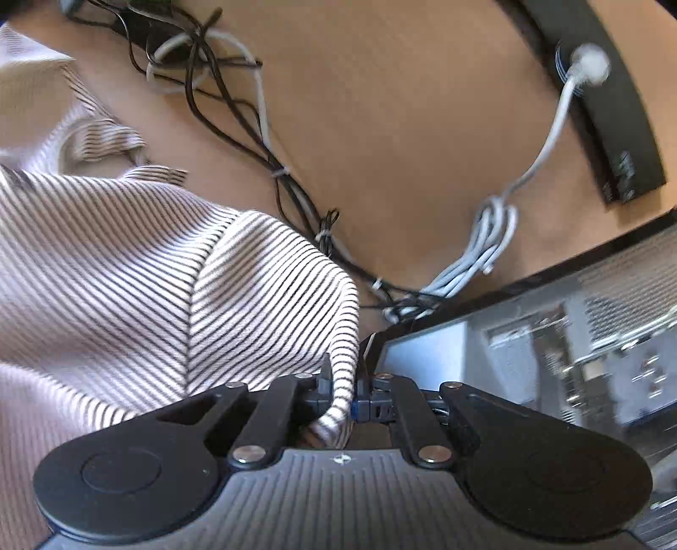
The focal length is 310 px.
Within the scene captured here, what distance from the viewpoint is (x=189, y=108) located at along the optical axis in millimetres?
239

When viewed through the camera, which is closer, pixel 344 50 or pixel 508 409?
pixel 508 409

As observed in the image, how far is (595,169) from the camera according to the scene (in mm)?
206

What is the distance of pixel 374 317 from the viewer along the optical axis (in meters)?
0.332

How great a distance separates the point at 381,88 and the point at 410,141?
2.14 inches

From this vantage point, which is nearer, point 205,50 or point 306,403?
point 306,403

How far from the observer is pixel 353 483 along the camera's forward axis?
48 millimetres

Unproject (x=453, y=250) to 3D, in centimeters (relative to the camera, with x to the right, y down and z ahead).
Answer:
(10.8, -3.7, 30.2)

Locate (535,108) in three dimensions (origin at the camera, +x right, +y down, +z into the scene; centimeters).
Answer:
(15.9, -15.0, 19.8)

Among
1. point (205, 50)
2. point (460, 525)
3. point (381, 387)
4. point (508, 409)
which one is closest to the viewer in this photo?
point (460, 525)

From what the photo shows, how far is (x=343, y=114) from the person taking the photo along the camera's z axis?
0.838 ft

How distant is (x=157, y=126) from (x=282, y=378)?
0.246m

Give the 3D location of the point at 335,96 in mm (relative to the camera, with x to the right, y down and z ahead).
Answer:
(-10, -172, 247)

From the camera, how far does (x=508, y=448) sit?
5.3 cm

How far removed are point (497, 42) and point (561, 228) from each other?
0.182m

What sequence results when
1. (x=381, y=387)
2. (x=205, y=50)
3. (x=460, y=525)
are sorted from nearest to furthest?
(x=460, y=525) < (x=381, y=387) < (x=205, y=50)

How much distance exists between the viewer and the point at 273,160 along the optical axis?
0.270m

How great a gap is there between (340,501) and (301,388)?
5.0 centimetres

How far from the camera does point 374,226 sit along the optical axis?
312 mm

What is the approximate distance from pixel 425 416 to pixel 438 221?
0.817 feet

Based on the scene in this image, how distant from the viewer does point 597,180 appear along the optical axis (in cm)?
21.2

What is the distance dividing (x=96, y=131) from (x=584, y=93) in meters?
0.378

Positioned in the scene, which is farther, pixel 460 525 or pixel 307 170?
pixel 307 170
